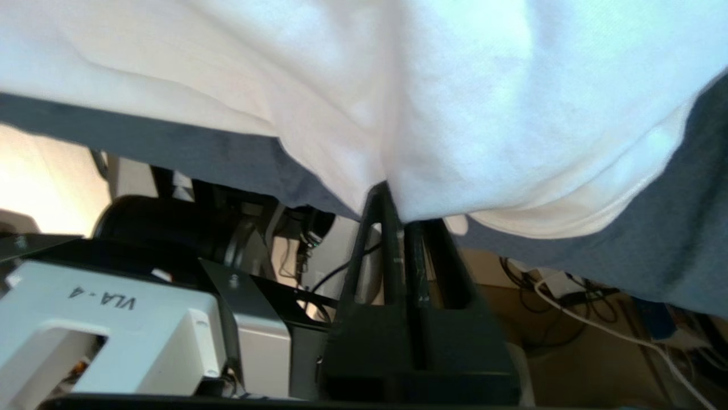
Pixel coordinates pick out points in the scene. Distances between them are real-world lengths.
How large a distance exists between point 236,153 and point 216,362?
0.290 m

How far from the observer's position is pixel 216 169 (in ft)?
0.809

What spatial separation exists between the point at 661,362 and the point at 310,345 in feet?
3.423

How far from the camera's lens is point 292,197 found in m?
0.250

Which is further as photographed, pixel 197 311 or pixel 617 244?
pixel 197 311

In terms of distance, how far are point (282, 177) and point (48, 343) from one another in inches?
11.70

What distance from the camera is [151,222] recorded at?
463 millimetres

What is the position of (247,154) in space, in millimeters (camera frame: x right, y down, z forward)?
(-71, -31, 225)

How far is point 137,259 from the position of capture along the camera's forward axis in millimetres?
393

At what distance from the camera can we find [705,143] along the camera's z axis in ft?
0.562

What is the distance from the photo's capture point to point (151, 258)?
0.397 m

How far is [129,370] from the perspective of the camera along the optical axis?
0.321 m

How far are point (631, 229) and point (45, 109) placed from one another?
37.1 cm

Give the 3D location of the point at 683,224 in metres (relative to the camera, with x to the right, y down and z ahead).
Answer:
(0.181, 0.011, 0.207)

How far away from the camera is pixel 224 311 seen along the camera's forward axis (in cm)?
37.6

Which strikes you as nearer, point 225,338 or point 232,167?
point 232,167

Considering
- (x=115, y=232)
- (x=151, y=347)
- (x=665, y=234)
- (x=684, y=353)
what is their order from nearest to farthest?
(x=665, y=234) → (x=151, y=347) → (x=115, y=232) → (x=684, y=353)

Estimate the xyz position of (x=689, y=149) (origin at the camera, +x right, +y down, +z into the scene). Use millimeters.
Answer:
(157, -27, 177)

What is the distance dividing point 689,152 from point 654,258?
88mm

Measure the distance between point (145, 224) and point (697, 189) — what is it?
0.522 meters

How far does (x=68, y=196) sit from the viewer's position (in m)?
1.098

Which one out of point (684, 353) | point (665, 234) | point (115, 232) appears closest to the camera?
point (665, 234)

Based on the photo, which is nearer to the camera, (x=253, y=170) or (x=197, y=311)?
(x=253, y=170)
